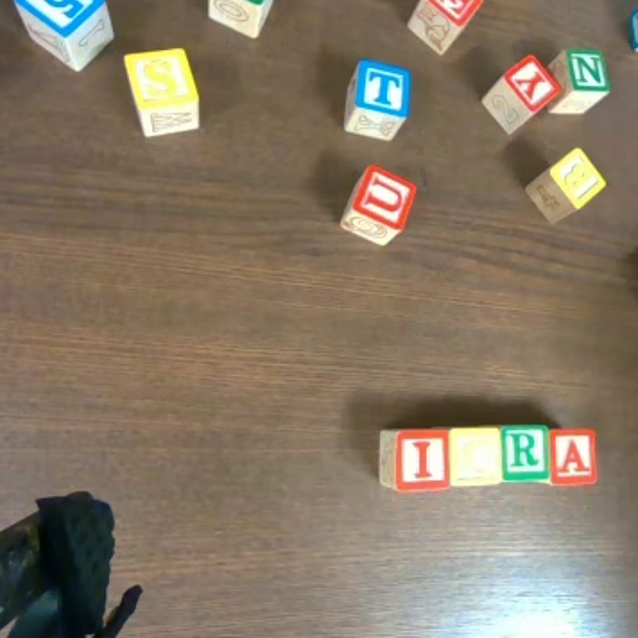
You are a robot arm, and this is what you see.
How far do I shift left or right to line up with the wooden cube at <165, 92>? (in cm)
left 12 centimeters
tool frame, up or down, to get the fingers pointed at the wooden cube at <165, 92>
up
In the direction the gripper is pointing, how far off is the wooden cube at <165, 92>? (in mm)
243 millimeters
